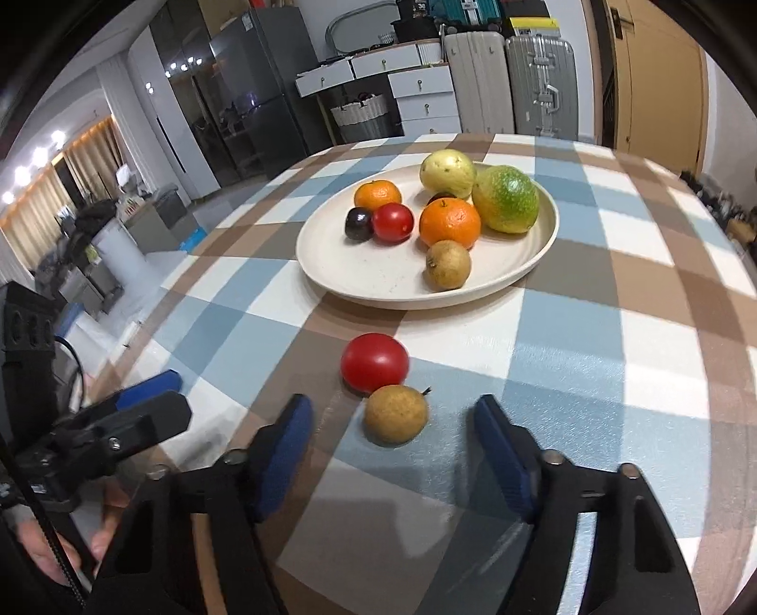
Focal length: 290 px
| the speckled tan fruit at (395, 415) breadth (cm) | 2.6 |
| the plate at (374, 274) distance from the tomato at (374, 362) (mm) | 89 |
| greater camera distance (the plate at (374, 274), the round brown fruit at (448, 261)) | plate |
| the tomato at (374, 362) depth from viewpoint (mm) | 130 |
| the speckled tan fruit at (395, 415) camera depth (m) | 0.114 |
